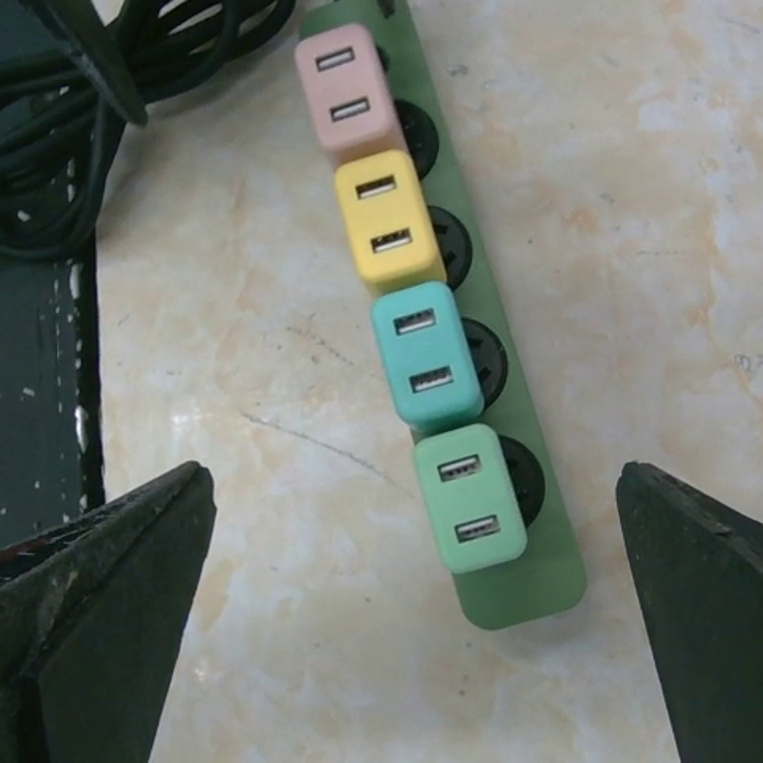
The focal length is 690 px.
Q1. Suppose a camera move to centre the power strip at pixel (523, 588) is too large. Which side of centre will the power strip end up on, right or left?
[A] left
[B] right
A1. [A] left

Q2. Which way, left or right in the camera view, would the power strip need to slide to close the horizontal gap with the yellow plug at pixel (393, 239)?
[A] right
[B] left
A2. [B] left

